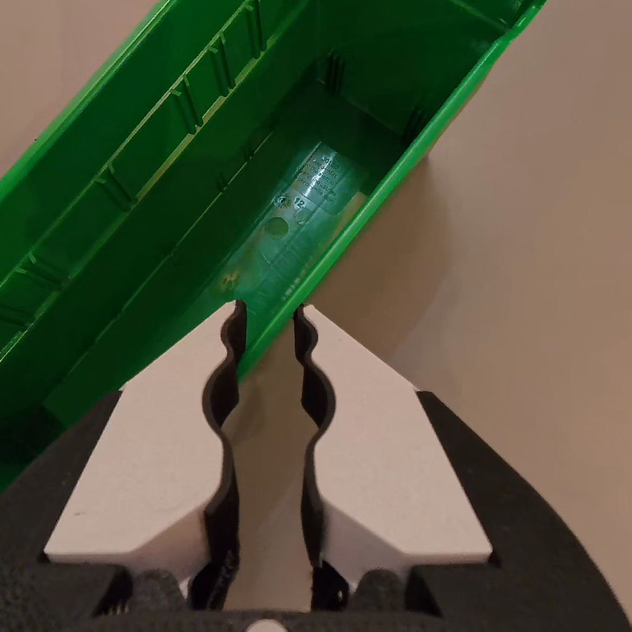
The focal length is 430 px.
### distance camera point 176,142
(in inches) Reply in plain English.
Point 176,142 lies at roughly 7.4 inches from the camera.

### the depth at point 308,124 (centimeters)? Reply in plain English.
In camera coordinates, point 308,124 has a depth of 25.0 centimeters.

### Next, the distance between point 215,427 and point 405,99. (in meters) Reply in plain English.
Point 215,427 and point 405,99 are 0.206 meters apart.

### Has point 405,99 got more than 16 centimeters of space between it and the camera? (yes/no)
Yes.

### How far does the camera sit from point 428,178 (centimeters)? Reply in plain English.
The distance between the lens and point 428,178 is 25.5 centimeters.

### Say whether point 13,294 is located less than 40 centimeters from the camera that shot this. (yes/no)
Yes.

